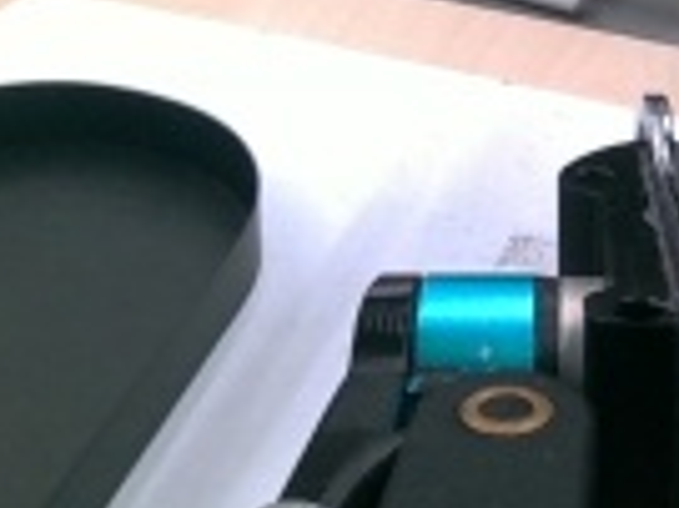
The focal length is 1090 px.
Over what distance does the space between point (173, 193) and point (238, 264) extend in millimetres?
74

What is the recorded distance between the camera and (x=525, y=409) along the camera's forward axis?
0.073 m

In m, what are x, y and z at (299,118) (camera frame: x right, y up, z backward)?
(-0.016, 0.061, -0.498)

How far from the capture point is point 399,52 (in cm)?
57.2

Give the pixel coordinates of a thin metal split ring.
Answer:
[661,143]

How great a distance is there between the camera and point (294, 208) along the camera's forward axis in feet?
1.447

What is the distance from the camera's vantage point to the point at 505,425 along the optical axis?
71mm

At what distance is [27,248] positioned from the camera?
418 mm

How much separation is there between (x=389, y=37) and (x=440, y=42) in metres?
0.027

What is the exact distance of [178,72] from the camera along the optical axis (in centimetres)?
52.8

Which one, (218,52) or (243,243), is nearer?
(243,243)

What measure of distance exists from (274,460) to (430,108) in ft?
0.732

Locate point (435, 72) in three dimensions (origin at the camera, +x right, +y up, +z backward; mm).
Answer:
(48, 90, -538)

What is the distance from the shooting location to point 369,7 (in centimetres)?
61.6

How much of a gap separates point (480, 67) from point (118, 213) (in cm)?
21.6

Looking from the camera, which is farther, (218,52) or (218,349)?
(218,52)

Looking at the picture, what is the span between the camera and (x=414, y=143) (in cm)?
48.3
